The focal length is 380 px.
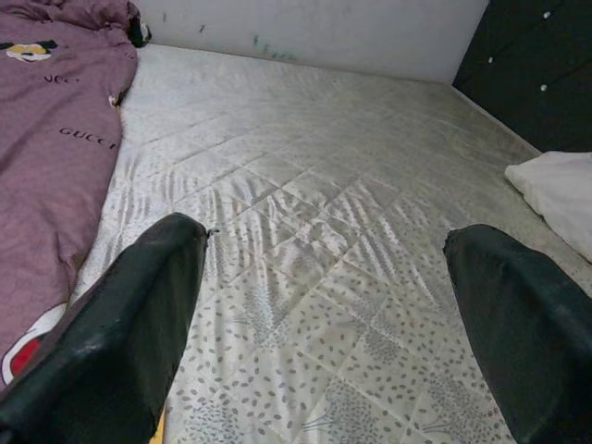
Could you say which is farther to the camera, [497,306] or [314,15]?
[314,15]

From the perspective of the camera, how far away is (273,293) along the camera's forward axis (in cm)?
55.1

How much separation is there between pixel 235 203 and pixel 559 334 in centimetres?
65.1

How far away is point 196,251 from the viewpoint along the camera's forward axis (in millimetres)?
93

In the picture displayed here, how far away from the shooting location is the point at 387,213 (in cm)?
77.2

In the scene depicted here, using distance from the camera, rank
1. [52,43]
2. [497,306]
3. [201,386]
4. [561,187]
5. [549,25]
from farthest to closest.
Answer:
1. [549,25]
2. [52,43]
3. [561,187]
4. [201,386]
5. [497,306]

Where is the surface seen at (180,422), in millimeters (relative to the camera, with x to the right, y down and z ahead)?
(-121, 214, 396)

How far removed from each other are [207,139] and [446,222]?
55.2 cm

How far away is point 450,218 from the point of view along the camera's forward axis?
805 mm

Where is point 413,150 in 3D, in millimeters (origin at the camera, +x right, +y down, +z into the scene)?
(322, -188, 1037)

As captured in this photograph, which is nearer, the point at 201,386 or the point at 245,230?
the point at 201,386

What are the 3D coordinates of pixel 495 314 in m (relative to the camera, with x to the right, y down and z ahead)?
(0.042, 0.020, 0.080)

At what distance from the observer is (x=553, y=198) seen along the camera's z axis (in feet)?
2.847

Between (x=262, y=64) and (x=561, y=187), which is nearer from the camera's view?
(x=561, y=187)

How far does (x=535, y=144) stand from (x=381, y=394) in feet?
3.700

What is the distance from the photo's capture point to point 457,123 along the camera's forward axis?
1.279m

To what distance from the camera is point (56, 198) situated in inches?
22.33

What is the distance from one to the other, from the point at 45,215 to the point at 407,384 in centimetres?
54.2

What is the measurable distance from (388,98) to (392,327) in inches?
39.15

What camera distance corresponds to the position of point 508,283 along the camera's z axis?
75 millimetres

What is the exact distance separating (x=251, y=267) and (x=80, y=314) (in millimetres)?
525

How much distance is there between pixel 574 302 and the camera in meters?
0.064

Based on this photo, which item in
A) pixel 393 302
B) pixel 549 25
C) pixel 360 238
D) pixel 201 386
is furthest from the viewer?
pixel 549 25
